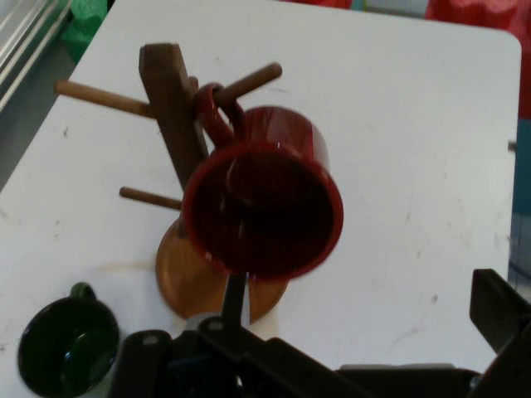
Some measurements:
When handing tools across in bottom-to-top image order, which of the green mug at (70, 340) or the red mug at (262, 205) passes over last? the red mug
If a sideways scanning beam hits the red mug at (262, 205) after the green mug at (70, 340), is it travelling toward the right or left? right
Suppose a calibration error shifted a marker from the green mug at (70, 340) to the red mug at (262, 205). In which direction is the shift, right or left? right
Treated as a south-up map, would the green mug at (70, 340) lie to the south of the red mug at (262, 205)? no
